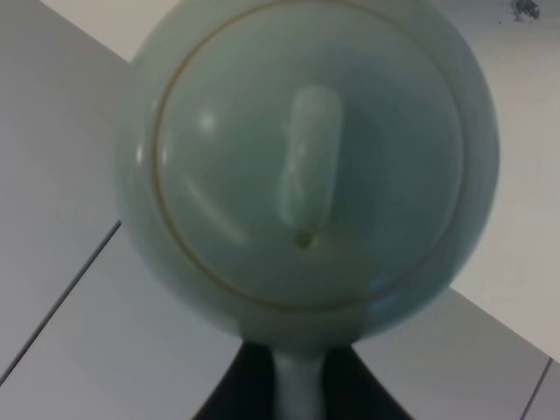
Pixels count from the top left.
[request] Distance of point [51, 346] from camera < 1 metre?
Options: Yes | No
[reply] Yes
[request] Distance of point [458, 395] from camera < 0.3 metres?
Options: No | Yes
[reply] No
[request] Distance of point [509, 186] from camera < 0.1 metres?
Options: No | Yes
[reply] No
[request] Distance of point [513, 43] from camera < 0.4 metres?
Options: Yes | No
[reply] Yes
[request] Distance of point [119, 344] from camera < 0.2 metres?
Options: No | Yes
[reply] No
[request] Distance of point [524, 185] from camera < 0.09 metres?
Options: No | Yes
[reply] No
